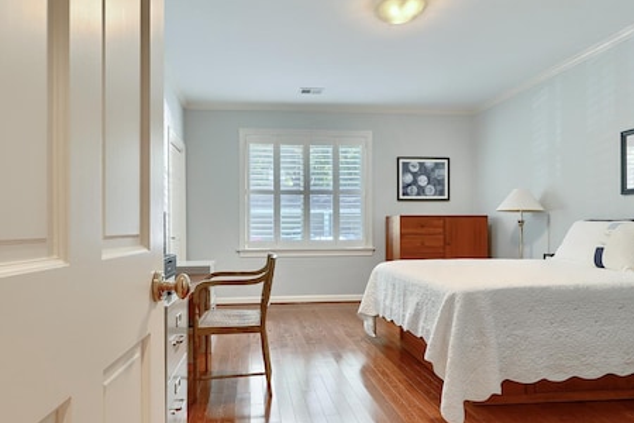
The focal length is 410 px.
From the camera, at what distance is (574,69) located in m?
4.16

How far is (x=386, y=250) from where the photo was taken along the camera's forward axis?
5.56 metres

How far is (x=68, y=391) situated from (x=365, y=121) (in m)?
5.47

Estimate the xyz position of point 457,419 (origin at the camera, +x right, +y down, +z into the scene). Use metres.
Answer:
(0.68, 1.02, 2.02)

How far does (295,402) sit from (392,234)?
3.24m

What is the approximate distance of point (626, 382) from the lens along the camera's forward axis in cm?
250

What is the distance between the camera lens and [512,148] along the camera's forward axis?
16.8ft

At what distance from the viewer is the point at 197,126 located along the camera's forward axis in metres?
5.32

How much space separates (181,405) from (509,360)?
168 centimetres

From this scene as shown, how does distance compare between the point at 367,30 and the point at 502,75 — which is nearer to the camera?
the point at 367,30

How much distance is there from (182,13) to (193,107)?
89.5 inches

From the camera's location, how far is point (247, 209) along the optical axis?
17.7 feet

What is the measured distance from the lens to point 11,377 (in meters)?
0.40

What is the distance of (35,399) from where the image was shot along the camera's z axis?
44 centimetres

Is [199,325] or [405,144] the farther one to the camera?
[405,144]

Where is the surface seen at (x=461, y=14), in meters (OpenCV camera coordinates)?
(1.07, -1.47, 3.26)

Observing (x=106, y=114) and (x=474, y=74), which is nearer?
(x=106, y=114)

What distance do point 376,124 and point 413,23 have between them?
7.80ft

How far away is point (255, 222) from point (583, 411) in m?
3.95

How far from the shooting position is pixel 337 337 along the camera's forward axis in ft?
12.6

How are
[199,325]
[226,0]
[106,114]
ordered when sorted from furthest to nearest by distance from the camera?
[226,0] → [199,325] → [106,114]

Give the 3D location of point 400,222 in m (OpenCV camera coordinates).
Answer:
(1.00, 0.14, 5.06)

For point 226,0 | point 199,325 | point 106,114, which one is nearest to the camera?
point 106,114
